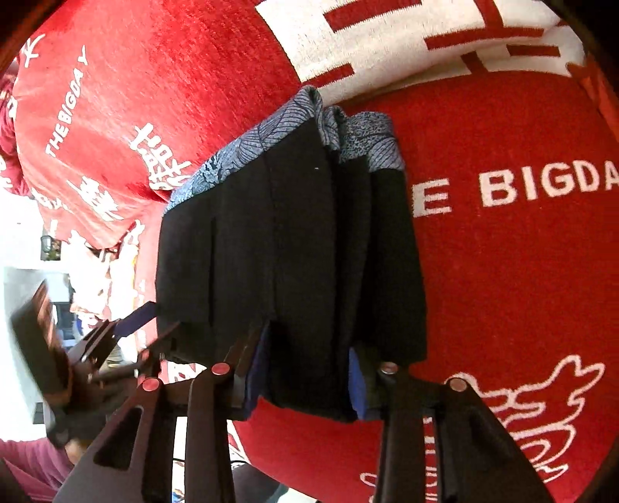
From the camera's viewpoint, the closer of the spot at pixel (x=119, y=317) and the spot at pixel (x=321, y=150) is the spot at pixel (x=321, y=150).
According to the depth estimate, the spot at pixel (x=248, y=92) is 17.5 centimetres from the camera.
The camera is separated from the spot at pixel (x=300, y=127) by 13.0 centimetres.
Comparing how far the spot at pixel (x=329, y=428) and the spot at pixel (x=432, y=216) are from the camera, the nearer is the spot at pixel (x=432, y=216).
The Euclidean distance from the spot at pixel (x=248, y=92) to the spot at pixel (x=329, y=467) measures 35.4 centimetres.
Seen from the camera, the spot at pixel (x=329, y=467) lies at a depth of 15.9 centimetres.
